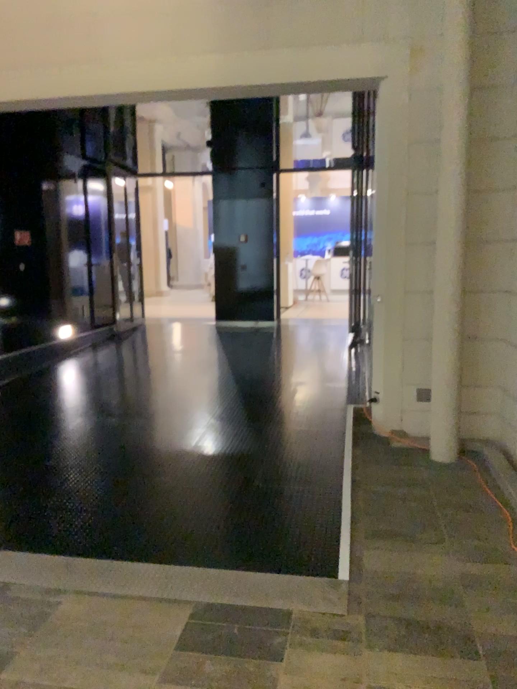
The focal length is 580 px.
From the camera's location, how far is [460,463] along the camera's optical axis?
440 centimetres

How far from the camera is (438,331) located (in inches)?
169

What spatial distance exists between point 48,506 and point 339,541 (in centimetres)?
181

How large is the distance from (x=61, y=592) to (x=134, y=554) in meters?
0.43

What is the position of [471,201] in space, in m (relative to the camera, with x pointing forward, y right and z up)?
(4.71, 1.73, 1.10)

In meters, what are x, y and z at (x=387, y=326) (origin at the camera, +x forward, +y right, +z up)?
(4.92, 1.10, 0.10)

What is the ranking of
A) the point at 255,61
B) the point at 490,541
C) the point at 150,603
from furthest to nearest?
the point at 255,61
the point at 490,541
the point at 150,603

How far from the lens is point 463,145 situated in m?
4.58

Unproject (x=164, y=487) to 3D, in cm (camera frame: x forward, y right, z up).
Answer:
(380, -61, -98)

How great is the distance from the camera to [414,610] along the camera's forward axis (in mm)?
2576

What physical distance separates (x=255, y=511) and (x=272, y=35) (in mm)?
3793

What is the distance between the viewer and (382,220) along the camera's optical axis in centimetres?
485

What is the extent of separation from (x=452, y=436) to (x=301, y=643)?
2508mm

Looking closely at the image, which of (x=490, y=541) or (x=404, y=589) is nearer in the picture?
(x=404, y=589)

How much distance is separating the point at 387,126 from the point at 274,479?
9.62 feet

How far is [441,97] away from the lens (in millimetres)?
4125

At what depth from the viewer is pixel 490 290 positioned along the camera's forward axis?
15.2 feet

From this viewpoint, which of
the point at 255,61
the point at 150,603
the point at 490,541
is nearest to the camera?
the point at 150,603

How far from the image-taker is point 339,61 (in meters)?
4.67

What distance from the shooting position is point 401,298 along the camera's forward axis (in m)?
4.82

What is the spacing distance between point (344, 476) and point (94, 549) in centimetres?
172

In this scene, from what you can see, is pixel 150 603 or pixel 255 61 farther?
pixel 255 61
